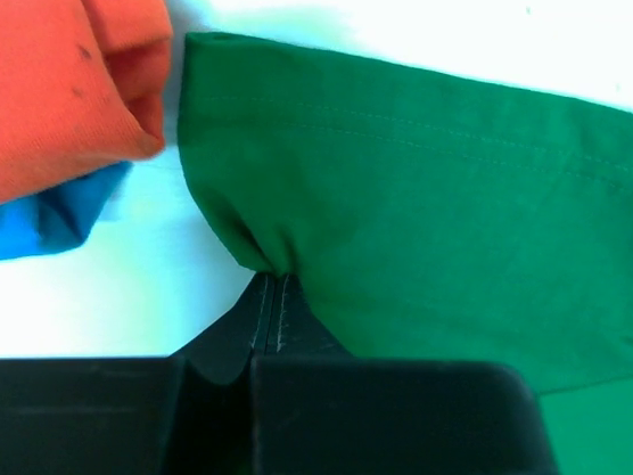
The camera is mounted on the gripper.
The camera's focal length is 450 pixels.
3D distance between the orange shirt at pixel (30, 70) and the point at (613, 433) - 22.7 cm
the orange shirt at pixel (30, 70) range from camera - 7.2 cm
viewer distance to the point at (467, 75) - 12.4 cm
camera range to the point at (606, 333) - 15.8 cm
closer one (the point at (613, 433), the point at (559, 133)) - The point at (559, 133)
the point at (266, 128) distance from lens - 12.7 cm
